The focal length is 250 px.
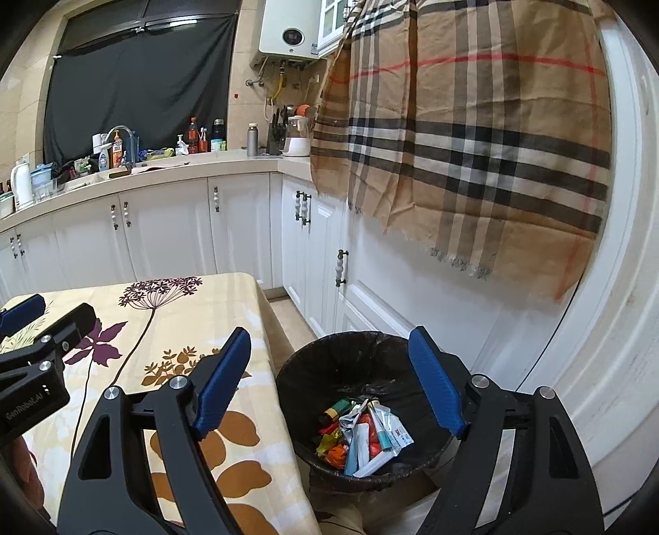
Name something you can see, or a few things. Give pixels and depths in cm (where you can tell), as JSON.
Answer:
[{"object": "collected trash", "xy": [365, 436], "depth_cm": 32.5}, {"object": "table", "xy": [263, 329], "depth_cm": 32.7}, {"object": "trash bin", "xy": [312, 370], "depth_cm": 40.6}, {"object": "plaid cloth", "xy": [473, 144], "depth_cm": 27.0}, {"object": "cluttered counter", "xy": [185, 164]}]

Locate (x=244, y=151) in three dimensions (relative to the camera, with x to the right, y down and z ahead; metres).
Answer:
(-0.556, -0.734, 1.452)

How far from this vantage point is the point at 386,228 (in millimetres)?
443

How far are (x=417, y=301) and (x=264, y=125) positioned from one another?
148.0cm

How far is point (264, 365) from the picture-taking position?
267 millimetres

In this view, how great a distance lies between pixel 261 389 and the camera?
23.7cm

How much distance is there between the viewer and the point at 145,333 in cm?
28.2

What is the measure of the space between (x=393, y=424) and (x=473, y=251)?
28.8 centimetres

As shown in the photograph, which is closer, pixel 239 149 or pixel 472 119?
pixel 472 119

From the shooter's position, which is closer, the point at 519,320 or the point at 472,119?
the point at 472,119

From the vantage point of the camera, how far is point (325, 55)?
3.388 feet

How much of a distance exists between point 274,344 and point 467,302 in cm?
38.1

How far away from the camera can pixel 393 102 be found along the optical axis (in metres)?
0.370

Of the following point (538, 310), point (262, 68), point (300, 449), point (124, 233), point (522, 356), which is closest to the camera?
point (300, 449)

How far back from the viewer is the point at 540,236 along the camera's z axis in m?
0.228

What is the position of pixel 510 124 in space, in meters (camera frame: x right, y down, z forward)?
(0.222, -0.174, 0.218)

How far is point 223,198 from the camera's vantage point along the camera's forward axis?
1050 millimetres

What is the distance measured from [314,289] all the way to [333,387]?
0.572 meters
